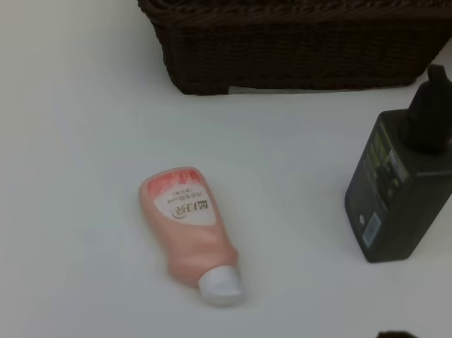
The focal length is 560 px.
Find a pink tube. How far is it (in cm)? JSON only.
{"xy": [189, 231], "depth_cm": 40.0}
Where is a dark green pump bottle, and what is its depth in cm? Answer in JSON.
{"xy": [404, 191], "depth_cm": 35.3}
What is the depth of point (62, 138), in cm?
49.0
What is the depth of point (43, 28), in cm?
57.9
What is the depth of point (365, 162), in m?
0.400
